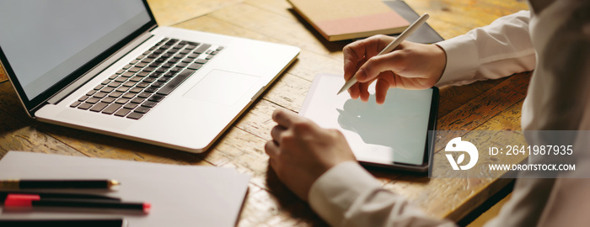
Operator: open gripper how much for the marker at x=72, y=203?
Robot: 0.009 m
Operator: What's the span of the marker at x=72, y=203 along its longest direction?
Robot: 0.149 m
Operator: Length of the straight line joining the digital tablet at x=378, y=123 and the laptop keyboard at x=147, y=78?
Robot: 0.314 m
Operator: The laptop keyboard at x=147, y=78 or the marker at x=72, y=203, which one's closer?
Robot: The marker
